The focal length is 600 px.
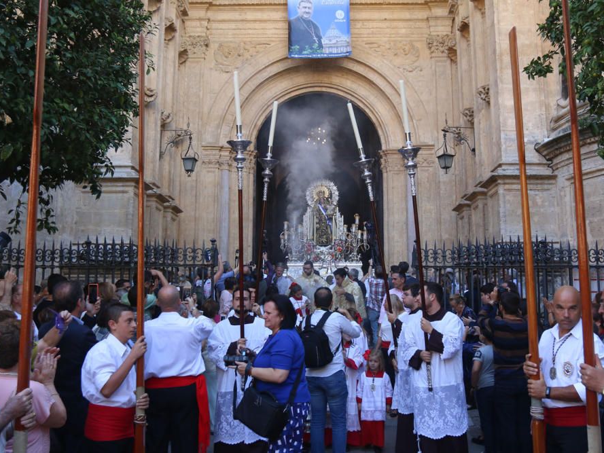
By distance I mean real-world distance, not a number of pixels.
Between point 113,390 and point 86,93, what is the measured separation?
4.58 m

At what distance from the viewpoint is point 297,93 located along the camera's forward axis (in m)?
20.6

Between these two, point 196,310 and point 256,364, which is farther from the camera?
point 196,310

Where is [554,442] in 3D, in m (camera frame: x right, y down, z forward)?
(1.80, 1.55, 4.25)

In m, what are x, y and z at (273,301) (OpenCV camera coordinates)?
(-0.22, 0.59, 4.67)

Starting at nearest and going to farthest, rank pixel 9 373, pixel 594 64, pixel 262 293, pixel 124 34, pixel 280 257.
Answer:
pixel 9 373 → pixel 594 64 → pixel 124 34 → pixel 262 293 → pixel 280 257

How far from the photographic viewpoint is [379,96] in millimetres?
20189

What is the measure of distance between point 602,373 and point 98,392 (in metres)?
3.27

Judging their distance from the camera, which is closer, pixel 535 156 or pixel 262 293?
pixel 262 293

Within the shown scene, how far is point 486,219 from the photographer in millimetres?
15537

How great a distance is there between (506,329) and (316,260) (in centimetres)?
1477

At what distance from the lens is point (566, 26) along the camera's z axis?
3.48 meters

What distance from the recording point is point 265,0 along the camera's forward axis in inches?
784

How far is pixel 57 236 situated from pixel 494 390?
10992 mm

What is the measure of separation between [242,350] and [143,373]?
802 mm

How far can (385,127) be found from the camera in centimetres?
2009

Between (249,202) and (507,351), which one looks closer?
(507,351)

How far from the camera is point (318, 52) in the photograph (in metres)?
19.0

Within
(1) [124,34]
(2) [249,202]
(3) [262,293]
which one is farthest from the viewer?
(2) [249,202]

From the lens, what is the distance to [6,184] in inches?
487

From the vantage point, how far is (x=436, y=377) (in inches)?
209

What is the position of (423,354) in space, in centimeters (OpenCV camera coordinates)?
(107, 113, 523)

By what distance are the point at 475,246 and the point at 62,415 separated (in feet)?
29.5
